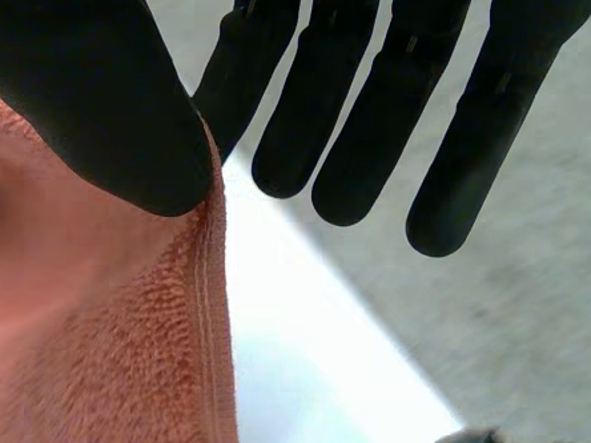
| point column 586, row 125 camera depth | 21.7 inches |
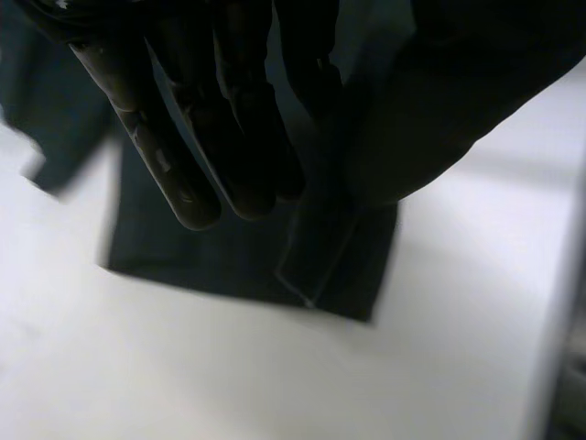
| point column 537, row 252 camera depth | 9.3 inches |
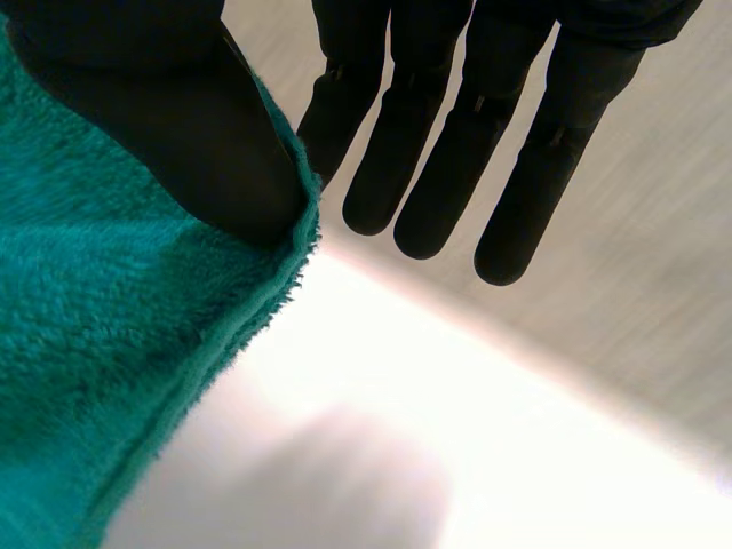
| point column 599, row 149 camera depth | 18.4 inches |
